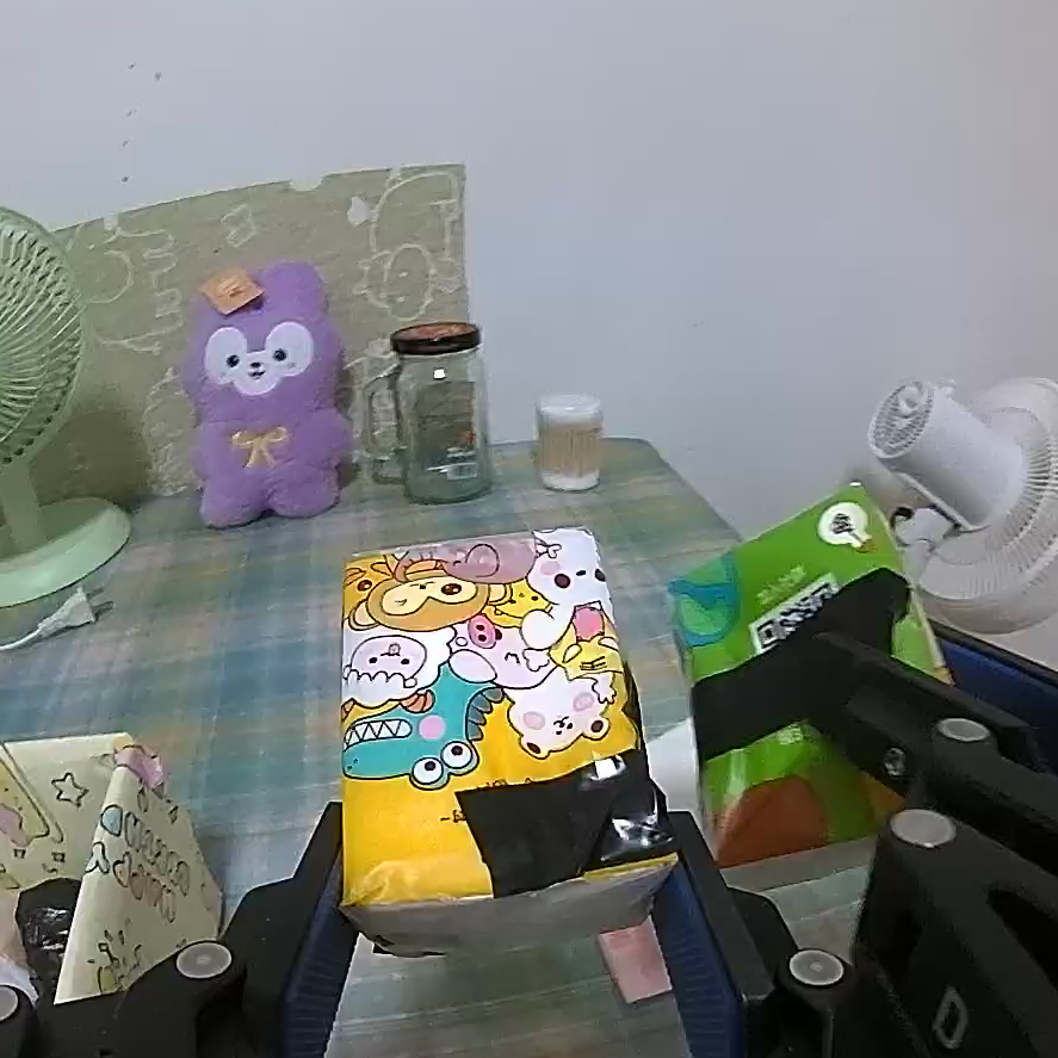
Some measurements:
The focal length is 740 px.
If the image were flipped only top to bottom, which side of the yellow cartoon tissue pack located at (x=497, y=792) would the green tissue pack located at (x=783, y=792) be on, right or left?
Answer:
right
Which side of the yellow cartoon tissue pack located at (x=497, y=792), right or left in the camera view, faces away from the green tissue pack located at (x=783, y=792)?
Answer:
left
